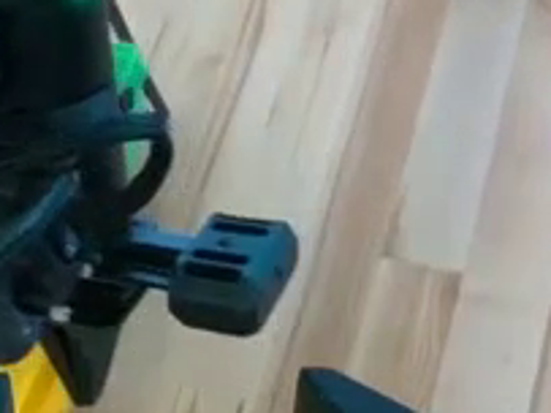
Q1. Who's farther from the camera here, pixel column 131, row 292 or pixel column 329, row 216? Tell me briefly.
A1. It would be pixel column 329, row 216.

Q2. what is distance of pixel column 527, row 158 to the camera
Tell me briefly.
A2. Close to 529 millimetres.

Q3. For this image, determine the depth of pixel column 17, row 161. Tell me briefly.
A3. Approximately 298 millimetres.

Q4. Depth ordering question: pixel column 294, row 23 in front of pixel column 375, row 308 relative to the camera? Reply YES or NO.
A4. NO

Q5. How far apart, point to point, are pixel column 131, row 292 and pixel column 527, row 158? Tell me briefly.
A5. Somewhere around 271 millimetres.

